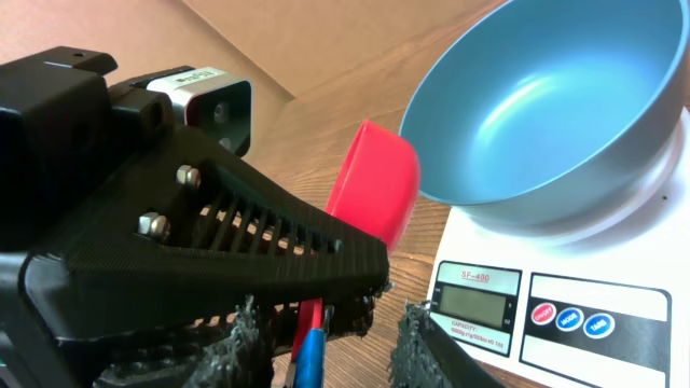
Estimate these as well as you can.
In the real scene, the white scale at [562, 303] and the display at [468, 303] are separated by 0.06 m, point to point.
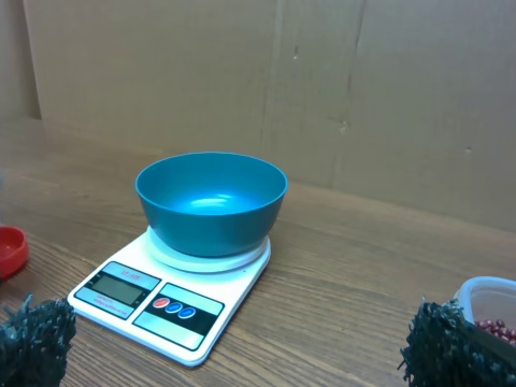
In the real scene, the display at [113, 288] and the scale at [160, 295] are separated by 0.05 m, point to point.
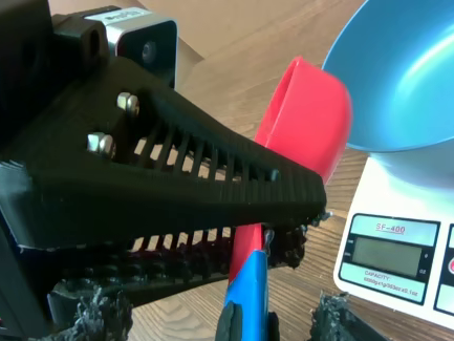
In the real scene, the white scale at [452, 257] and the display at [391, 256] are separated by 0.04 m, point to point.
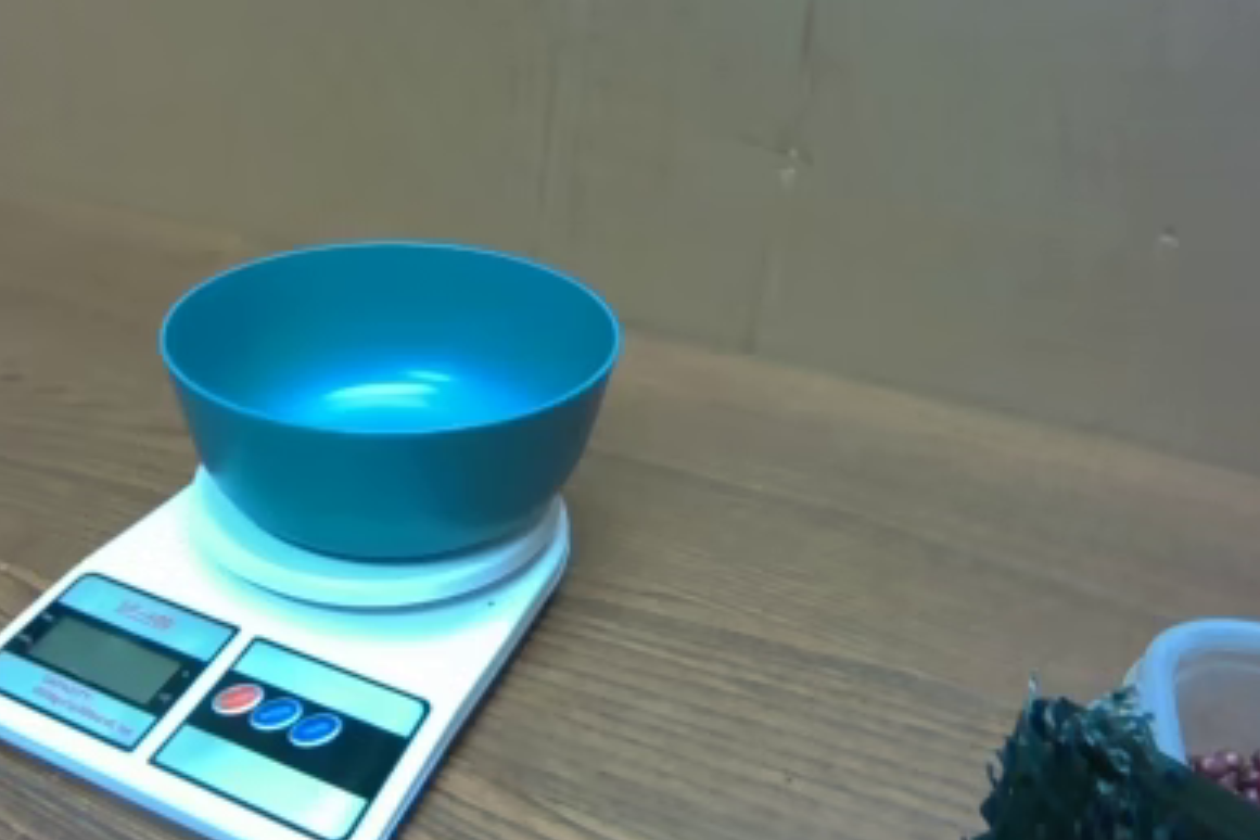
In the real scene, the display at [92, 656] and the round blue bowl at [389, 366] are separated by 0.18 m, point to point.
